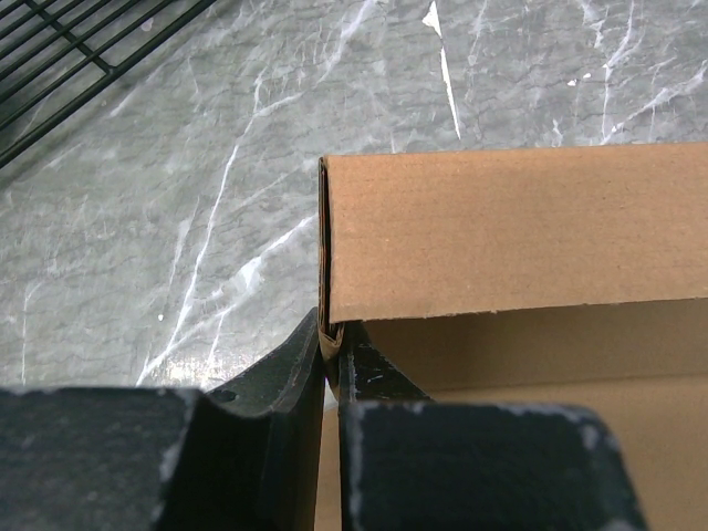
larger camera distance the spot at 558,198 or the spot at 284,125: The spot at 284,125.
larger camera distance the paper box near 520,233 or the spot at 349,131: The spot at 349,131.
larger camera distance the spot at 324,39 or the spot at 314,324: The spot at 324,39.
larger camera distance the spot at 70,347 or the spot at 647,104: The spot at 647,104.
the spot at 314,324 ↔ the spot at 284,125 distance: 15 cm.
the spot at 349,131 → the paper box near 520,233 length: 16 cm.
